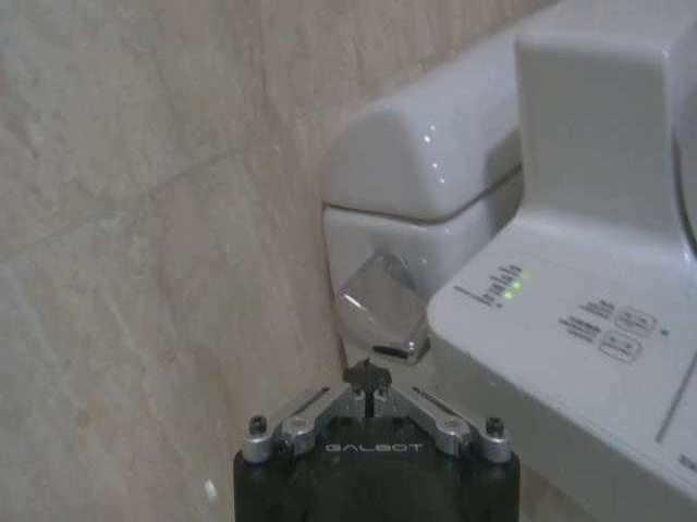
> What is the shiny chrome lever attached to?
The white toilet tank
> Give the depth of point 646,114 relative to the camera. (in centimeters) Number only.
16.1
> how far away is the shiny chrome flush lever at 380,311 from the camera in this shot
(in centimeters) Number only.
24.8
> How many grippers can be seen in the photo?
There is one gripper.
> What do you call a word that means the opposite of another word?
An antonym
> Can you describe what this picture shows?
A black and silver robot gripper is held near a white toilet with a chrome flush lever and an electronic control panel, beside a beige tiled surface.
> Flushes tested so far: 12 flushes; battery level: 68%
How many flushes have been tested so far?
12 flushes
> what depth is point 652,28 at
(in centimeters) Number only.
15.8
